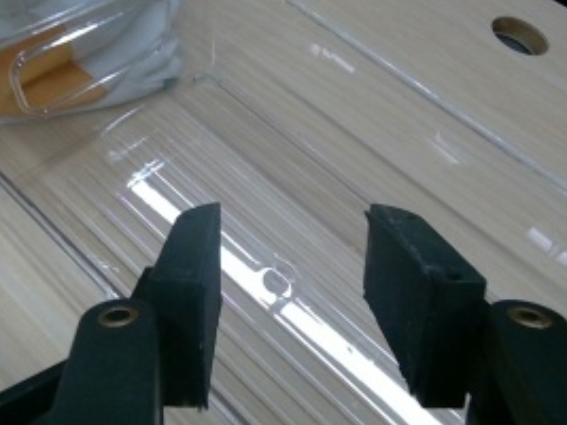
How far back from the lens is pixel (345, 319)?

0.224 m

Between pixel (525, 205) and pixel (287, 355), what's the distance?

0.180 m

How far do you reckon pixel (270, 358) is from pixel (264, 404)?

0.020 m

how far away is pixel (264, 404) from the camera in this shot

0.196 m

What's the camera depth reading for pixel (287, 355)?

0.209 m

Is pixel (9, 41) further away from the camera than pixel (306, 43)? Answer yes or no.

no

